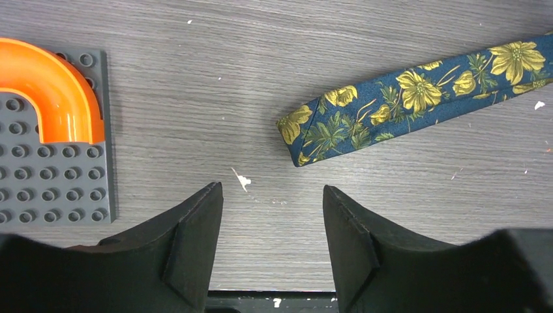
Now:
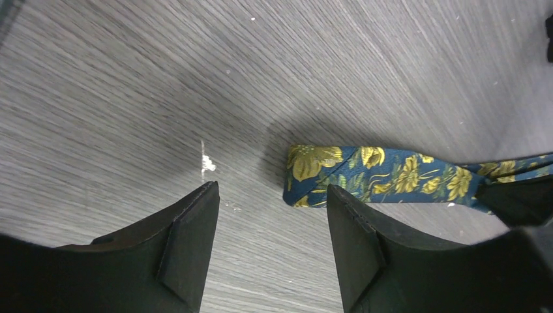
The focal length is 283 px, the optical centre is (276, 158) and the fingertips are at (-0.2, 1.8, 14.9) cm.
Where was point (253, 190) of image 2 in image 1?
[287, 184]
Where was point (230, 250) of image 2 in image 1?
[297, 234]
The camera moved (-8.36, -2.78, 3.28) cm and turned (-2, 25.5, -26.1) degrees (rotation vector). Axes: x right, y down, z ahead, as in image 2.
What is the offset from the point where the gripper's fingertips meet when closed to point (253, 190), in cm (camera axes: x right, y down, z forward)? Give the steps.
Same point in image 1: (287, 184)
Lens distortion: small
With the camera's turn undone = (287, 184) rotated by (2, -25.5, 26.1) degrees = (147, 148)
Shift in x = 147 − 253 = -106 px
Pixels from centre = 147 − 276 = -129 px
Depth = (focal length × move right − pixels from centre × move ahead) / shift = (283 × (-8.36) − (-129) × 3.28) / (-106) = (-2365.88 − (-423.12)) / (-106) = -1942.76 / (-106) = 18.3 cm
Right of the camera = (x − centre x) × depth / focal length = (253 − 276) × 18.3 / 283 = -1.5 cm
Down from the camera = (y − centre y) × depth / focal length = (190 − 158) × 18.3 / 283 = 2.1 cm
From the fingertips = (right, down, depth) − fingertips = (-1.5, 2.1, 18.3) − (-0.2, 1.8, 14.9) = (-1.3, 0.3, 3.4) cm
Between the fingers? no
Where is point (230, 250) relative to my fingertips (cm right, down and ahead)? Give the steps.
Same point in image 1: (297, 234)
Lens distortion: small
With the camera's turn undone = (297, 234) rotated by (2, -25.5, 26.1) degrees = (133, 202)
Shift in x = 133 − 230 = -97 px
Pixels from centre = 133 − 276 = -143 px
Depth = (focal length × move right − pixels from centre × move ahead) / shift = (283 × (-8.36) − (-143) × 3.28) / (-97) = (-2365.88 − (-469.04)) / (-97) = -1896.84 / (-97) = 19.6 cm
Right of the camera = (x − centre x) × depth / focal length = (230 − 276) × 19.6 / 283 = -3.2 cm
Down from the camera = (y − centre y) × depth / focal length = (250 − 158) × 19.6 / 283 = 6.4 cm
From the fingertips = (right, down, depth) − fingertips = (-3.2, 6.4, 19.6) − (-0.2, 1.8, 14.9) = (-3.0, 4.6, 4.7) cm
Between the fingers? no
